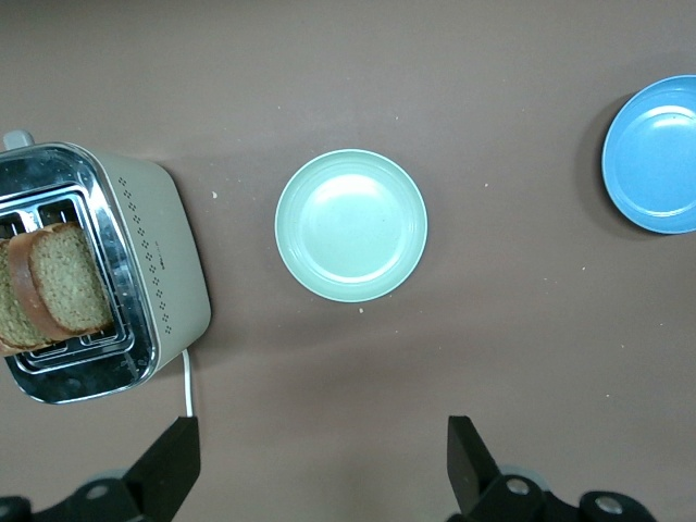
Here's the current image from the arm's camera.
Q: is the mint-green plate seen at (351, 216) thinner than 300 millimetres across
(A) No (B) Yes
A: (B) Yes
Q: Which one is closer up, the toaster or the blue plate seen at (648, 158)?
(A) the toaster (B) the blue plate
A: (A) the toaster
